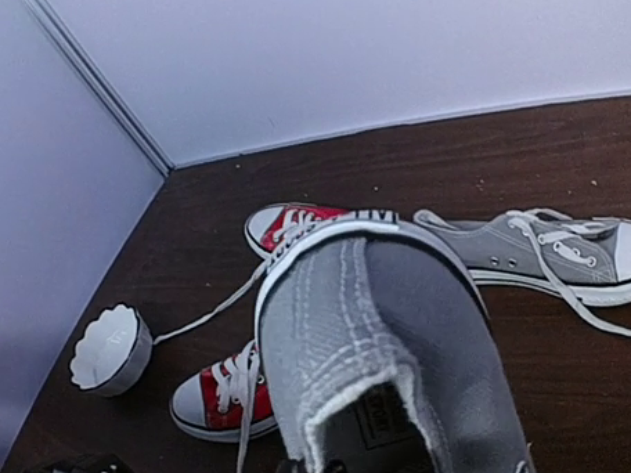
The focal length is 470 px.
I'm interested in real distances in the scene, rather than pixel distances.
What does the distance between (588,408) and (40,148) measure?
2.927 ft

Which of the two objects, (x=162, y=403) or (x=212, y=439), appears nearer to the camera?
(x=212, y=439)

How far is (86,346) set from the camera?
0.608 m

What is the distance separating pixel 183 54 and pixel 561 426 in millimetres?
763

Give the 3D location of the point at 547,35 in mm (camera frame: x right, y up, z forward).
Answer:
(304, 261, 524)

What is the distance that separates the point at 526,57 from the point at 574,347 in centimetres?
39.8

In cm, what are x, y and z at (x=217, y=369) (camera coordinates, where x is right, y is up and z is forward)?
(-9.9, -13.7, 46.0)

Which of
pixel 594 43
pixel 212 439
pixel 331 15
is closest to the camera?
pixel 212 439

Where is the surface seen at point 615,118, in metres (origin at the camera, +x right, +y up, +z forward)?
(0.381, 0.148, 0.501)

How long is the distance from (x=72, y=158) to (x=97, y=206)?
0.108 m

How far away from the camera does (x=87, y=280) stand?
81.9 centimetres

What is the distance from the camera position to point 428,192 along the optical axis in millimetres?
570

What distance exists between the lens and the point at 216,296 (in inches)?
24.39

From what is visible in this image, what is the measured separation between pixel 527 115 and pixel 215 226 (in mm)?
497

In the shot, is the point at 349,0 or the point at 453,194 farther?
the point at 349,0

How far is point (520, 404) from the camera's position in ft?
1.154

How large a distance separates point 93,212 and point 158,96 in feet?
0.848

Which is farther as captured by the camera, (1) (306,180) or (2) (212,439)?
(1) (306,180)

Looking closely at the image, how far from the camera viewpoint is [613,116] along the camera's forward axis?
1.652 feet

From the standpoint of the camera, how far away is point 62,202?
78.6 cm

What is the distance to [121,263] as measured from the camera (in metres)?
0.802

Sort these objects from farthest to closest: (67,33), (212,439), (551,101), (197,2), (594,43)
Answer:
(67,33) → (197,2) → (551,101) → (594,43) → (212,439)

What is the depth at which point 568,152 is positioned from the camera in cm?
50.4
